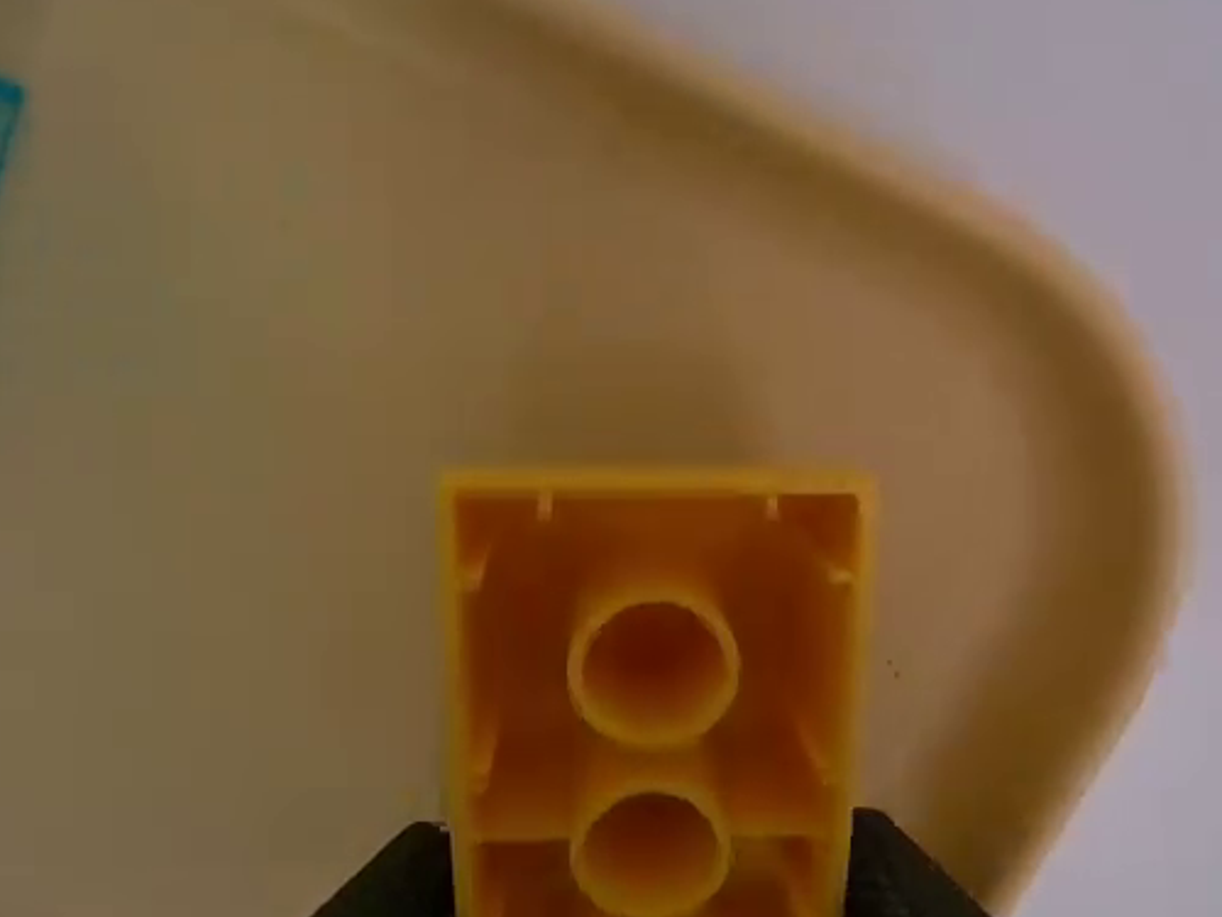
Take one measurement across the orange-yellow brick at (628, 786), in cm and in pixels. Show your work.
True span ~ 3.3 cm
Edges: (448, 786), (851, 786)
Span in the image = 851 - 448 = 403 px
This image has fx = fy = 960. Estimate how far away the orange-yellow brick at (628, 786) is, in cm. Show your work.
Depth = focal length * true span / span in the image = 960 * 3.3 / 403 = 7.9 cm
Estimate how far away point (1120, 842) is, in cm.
10.9
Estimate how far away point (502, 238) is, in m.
0.09
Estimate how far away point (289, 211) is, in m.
0.09
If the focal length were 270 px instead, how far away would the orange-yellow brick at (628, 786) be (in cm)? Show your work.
Depth = focal length * true span / span in the image = 270 * 3.3 / 403 = 2.2 cm
